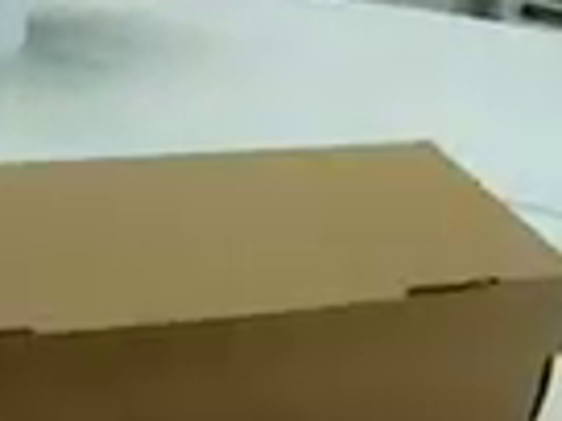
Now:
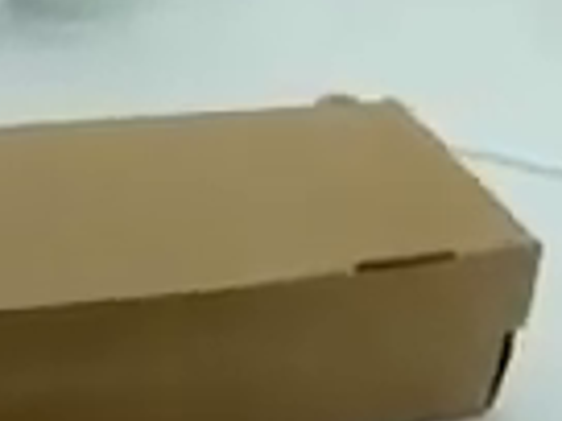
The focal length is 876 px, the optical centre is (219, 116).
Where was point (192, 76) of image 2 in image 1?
[211, 125]
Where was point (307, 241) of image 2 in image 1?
[353, 269]
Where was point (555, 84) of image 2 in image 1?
out of view
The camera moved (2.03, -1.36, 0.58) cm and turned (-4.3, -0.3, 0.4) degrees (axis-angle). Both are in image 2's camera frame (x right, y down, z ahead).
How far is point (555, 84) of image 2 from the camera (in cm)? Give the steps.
Match in image 1: out of view, so can't triangulate
Depth ~ 74.6 cm
